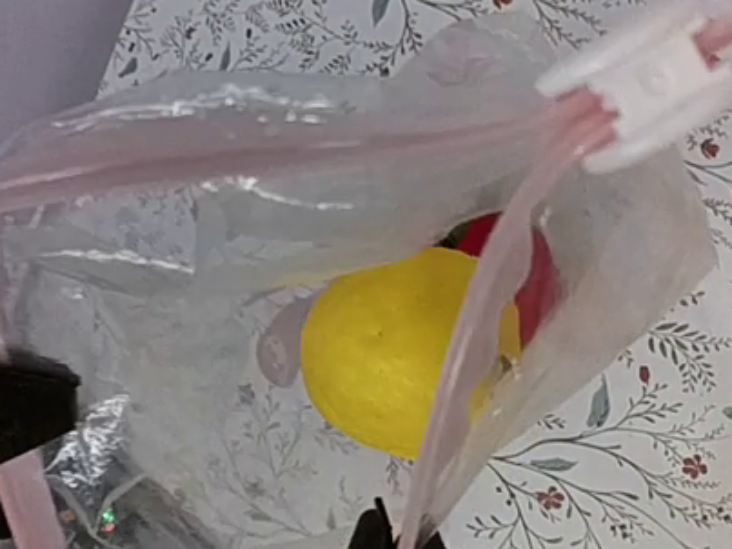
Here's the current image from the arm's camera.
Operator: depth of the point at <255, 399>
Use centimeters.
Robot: 45.4 cm.
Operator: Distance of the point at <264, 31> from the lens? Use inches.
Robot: 19.6 in.
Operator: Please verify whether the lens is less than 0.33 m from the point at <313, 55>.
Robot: No.
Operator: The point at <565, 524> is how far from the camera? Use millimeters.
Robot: 342 mm.
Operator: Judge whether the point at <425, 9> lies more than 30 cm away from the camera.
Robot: Yes.
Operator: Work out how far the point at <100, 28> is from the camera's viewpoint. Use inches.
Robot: 25.6 in.
